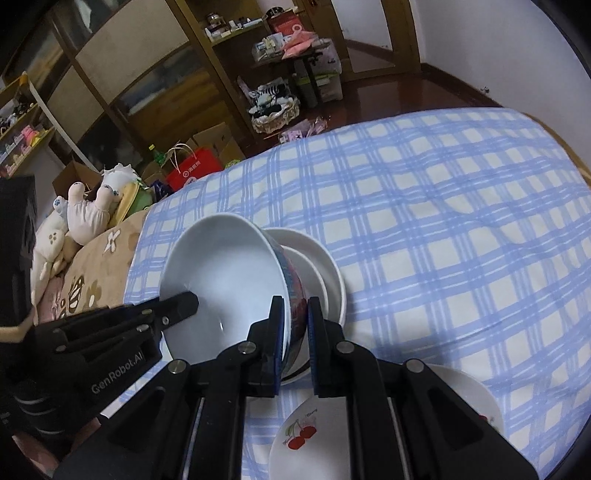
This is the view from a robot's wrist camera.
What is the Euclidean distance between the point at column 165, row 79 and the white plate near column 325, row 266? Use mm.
The direct distance between the point at column 165, row 79 and the white plate near column 325, row 266 works out to 1458 millimeters.
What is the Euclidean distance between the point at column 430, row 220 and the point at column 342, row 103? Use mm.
The direct distance between the point at column 430, row 220 and the point at column 342, row 103 works out to 1434 millimeters.
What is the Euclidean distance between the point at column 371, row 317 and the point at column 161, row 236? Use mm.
The direct distance between the point at column 371, row 317 and the point at column 161, row 236 works out to 372 millimeters.
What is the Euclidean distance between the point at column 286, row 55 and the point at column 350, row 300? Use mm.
The direct distance between the point at column 286, row 55 and the point at column 350, row 300 works out to 1044 millimeters.
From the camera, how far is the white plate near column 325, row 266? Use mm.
From the viewpoint of this photo, the white plate near column 325, row 266 is 157 millimeters away.
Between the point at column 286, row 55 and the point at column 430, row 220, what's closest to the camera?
For the point at column 286, row 55 versus the point at column 430, row 220, closer to the camera is the point at column 430, row 220.
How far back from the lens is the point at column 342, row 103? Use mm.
The estimated depth of the point at column 342, row 103 from the camera is 1295 millimeters.
